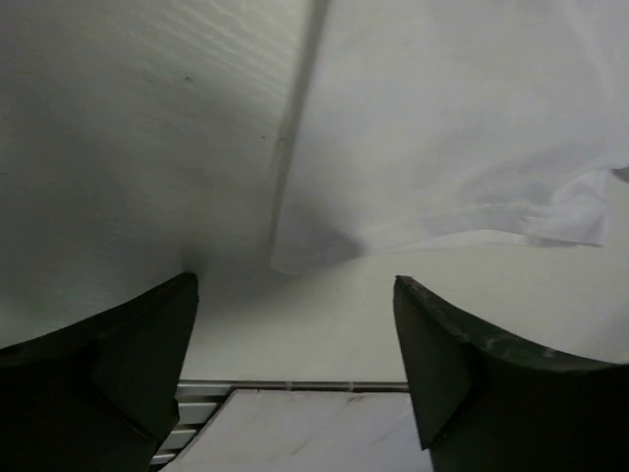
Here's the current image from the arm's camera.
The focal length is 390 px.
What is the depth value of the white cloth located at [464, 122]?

14.3 centimeters

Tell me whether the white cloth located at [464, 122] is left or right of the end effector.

Right

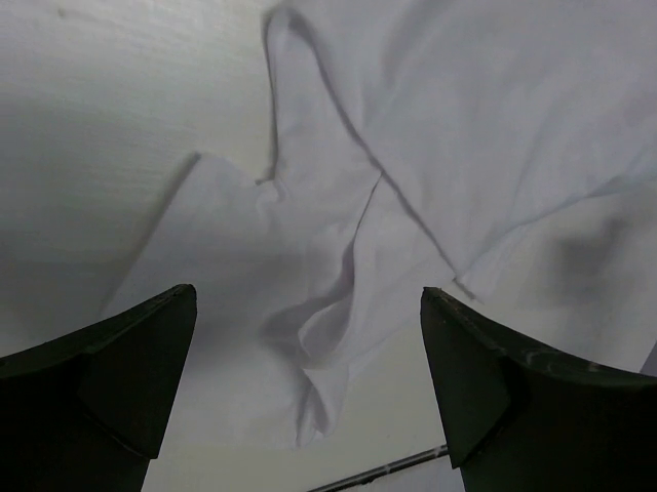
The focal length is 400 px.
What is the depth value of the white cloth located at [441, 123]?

23.6 centimeters

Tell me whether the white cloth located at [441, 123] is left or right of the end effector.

Right

